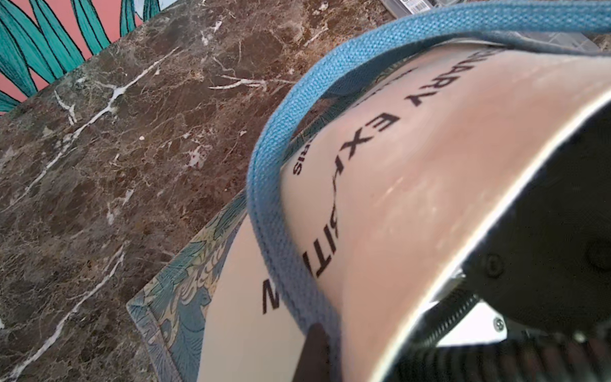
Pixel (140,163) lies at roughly 46.1 centimetres from the camera.
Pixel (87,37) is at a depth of 51.7 centimetres.
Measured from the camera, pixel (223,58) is 48.3 centimetres away.
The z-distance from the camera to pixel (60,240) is 45.3 centimetres.
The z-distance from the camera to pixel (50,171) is 48.7 centimetres.
